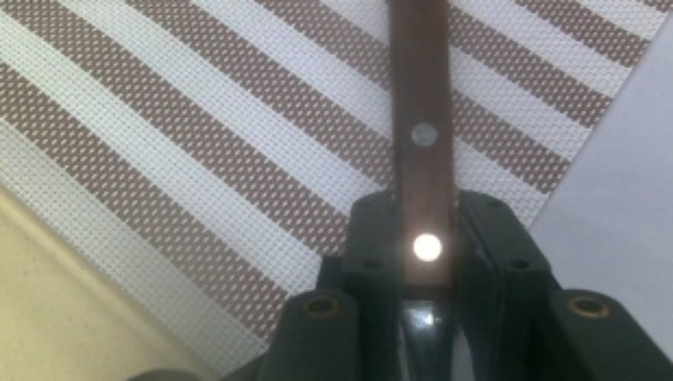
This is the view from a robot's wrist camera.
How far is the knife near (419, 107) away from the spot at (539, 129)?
around 4.4 cm

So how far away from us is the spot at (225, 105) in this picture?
around 12.7 cm

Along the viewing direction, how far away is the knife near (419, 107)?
around 9.1 cm

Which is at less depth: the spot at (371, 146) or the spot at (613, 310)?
the spot at (613, 310)

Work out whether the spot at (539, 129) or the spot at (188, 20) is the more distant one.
the spot at (188, 20)

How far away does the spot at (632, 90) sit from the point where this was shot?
around 11.7 cm

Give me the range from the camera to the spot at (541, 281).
around 6.7 cm

